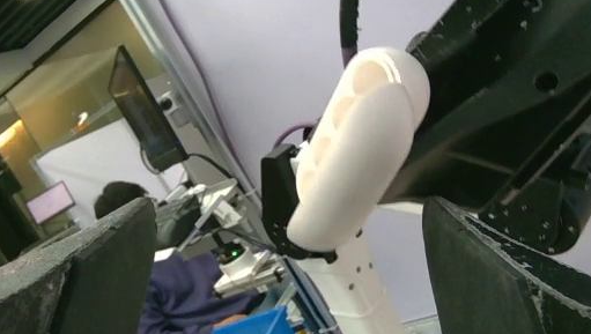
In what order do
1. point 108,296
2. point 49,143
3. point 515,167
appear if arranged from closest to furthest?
point 108,296, point 515,167, point 49,143

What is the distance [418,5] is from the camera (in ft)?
2.332

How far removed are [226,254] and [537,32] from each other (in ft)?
4.851

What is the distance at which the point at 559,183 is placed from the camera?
0.928 feet

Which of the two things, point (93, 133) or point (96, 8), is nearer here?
point (93, 133)

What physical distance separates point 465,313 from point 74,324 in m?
0.082

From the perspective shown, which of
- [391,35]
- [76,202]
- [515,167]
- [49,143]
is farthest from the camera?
[49,143]

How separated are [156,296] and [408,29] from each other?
1.562 metres

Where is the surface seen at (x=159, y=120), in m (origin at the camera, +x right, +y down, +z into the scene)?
(-0.218, -0.075, 0.800)

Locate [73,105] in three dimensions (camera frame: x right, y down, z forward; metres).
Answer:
(-1.904, -0.529, 4.283)

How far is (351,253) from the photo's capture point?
1.701ft

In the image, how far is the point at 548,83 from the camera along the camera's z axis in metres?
0.182

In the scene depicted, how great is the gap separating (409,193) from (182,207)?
0.782 m

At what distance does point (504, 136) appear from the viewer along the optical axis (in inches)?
8.05

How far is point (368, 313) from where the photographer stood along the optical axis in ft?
1.747

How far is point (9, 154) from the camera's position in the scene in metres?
4.509

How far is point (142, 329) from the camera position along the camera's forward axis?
6.148ft

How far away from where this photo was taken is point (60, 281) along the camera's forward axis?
0.293ft

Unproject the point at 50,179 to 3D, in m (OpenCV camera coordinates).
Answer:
(-1.835, 0.092, 3.770)

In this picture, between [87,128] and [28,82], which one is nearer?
[87,128]

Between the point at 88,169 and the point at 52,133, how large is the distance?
2.807 ft

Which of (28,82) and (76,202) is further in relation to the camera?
(28,82)

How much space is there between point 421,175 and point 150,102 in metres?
0.658
